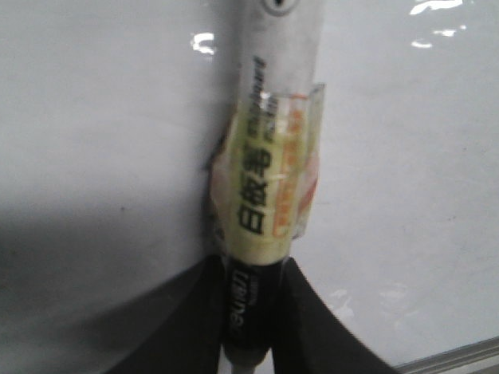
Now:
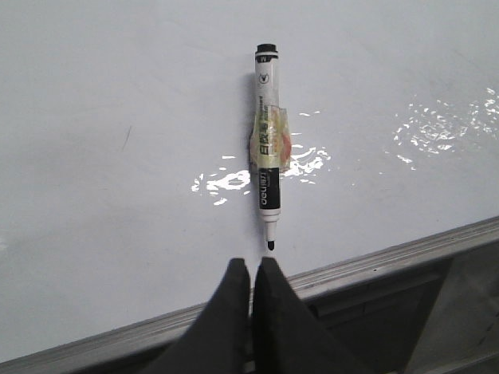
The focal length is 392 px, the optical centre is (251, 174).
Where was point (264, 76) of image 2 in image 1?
out of view
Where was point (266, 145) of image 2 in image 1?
[260, 210]
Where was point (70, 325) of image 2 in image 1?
out of view
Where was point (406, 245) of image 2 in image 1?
[487, 340]
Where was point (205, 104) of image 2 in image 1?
[82, 41]
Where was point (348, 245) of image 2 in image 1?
[390, 349]
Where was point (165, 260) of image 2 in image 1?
out of view
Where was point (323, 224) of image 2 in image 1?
[352, 321]
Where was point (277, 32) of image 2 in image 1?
out of view
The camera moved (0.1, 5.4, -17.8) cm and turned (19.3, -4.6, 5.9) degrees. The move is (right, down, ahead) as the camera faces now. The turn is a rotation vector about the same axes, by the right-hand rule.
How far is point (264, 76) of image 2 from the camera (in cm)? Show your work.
Same point in image 1: out of view, so can't triangulate
Estimated depth: about 25.0 cm
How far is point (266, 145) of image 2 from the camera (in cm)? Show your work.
Same point in image 1: (260, 210)
Lens distortion: small
Corrected for the turn = (260, 210) rotated by (-19.3, 4.6, -5.9) degrees = (306, 350)
Disparity in y = 350 - 145 = 205 px
Pixels from centre = 350 - 174 = 176 px
Depth = (focal length * move down - pixels from centre * move ahead) / disparity = (392 * 5.4 - 176 * (-17.8)) / 205 = (2116.8 - (-3132.8)) / 205 = 5249.6 / 205 = 25.6 cm
